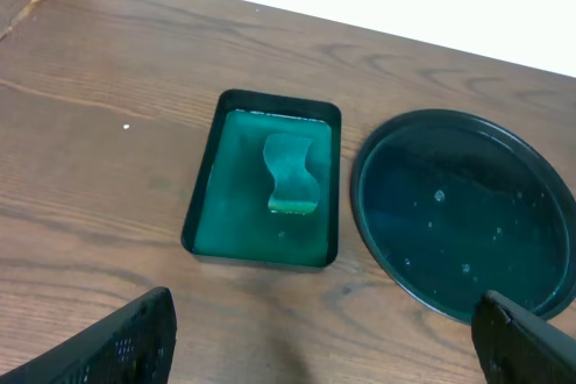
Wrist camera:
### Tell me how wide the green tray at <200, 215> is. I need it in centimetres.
Looks like 19cm.

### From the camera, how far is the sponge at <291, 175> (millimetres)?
Maybe 523mm.

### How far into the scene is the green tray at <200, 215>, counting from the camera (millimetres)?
Looks like 494mm.

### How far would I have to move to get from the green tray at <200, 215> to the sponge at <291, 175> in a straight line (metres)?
I get 0.13m.

